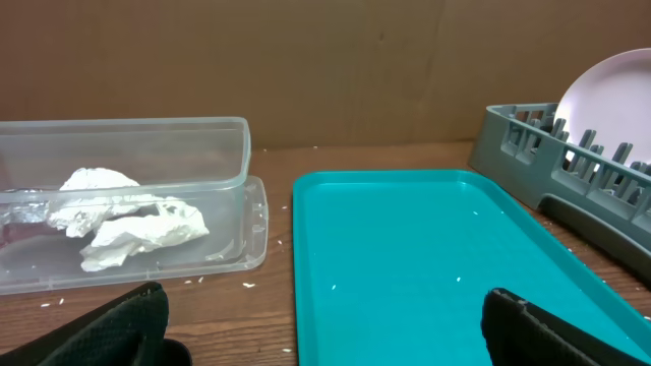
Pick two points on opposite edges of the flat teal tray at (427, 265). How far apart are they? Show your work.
Real span ≈ 30.8 cm
Edge pixels: (294, 267), (587, 267)
Span in the image = 587 - 294 = 293 px
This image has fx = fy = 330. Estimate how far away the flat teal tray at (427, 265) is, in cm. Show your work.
Depth = focal length · real span / span in the image = 330 · 30.8 / 293 = 34.7 cm
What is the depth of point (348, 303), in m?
0.30
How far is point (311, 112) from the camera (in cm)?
60.2
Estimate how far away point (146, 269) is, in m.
0.33
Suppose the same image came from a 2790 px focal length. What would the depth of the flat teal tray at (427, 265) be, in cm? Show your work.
Depth = focal length · real span / span in the image = 2790 · 30.8 / 293 = 293.3 cm
